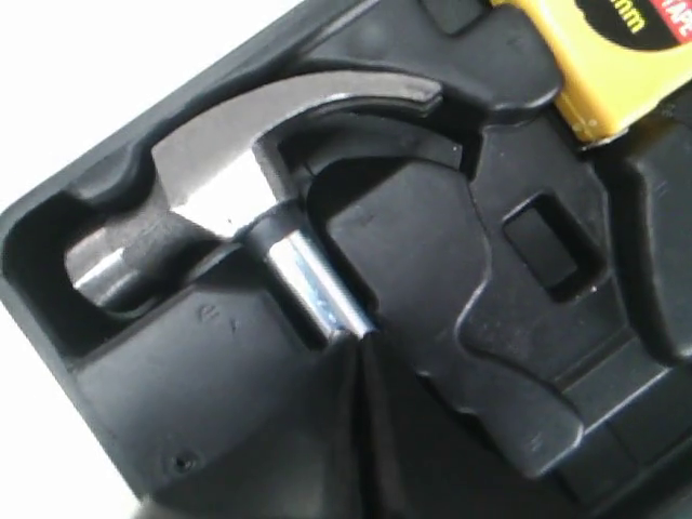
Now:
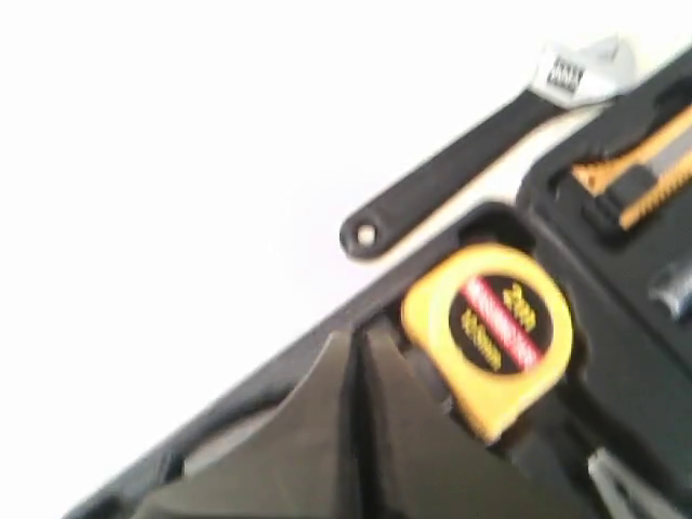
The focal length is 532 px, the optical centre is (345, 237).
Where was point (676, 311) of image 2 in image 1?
out of view
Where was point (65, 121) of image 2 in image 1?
out of view
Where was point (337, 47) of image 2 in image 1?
out of view
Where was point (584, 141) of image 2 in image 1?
out of view
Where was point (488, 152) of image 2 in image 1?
out of view
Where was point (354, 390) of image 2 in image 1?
on the gripper
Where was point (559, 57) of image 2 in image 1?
out of view
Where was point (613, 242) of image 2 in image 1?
out of view
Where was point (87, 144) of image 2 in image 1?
out of view
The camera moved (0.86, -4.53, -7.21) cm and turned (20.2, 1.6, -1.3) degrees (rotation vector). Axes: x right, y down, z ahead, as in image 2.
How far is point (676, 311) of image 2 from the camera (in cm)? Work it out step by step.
Same point in image 1: out of view, so can't triangulate
Depth ≈ 22.3 cm
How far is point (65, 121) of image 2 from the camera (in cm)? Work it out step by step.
Same point in image 1: out of view, so can't triangulate
Depth ≈ 25.8 cm
